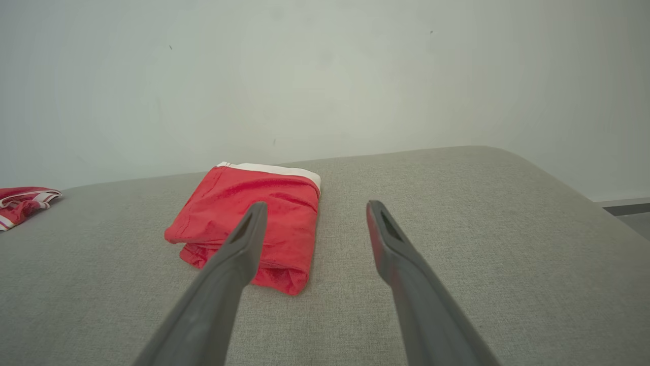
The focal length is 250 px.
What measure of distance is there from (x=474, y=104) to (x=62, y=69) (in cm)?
100.3

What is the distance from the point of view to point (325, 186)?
0.38m

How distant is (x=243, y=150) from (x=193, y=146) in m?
0.13

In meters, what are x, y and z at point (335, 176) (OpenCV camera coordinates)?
(0.016, -0.042, 0.403)

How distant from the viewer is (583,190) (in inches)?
25.65

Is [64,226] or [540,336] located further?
[64,226]

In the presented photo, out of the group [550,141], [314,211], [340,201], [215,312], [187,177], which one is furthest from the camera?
[550,141]

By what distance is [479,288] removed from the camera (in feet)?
0.69

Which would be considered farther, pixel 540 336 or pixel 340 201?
pixel 340 201

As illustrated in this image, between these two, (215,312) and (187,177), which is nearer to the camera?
(215,312)

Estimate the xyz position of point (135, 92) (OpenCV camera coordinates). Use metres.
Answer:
(-0.470, -0.270, 0.595)

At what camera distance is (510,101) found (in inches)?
22.02

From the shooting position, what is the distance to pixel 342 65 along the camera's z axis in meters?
0.55

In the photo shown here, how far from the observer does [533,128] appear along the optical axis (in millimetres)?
584

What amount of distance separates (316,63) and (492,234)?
1.612 feet

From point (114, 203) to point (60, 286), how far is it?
0.640ft

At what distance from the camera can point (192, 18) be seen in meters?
0.52

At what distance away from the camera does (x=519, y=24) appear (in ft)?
1.59

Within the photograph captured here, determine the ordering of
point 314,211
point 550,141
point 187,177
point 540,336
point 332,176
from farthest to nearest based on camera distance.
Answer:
point 550,141 > point 187,177 > point 332,176 > point 314,211 > point 540,336

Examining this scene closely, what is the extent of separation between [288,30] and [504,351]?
62.3cm

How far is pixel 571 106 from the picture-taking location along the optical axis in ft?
1.81

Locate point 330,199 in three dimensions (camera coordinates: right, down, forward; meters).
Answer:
(0.006, -0.004, 0.342)

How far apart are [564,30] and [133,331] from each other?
2.824 feet
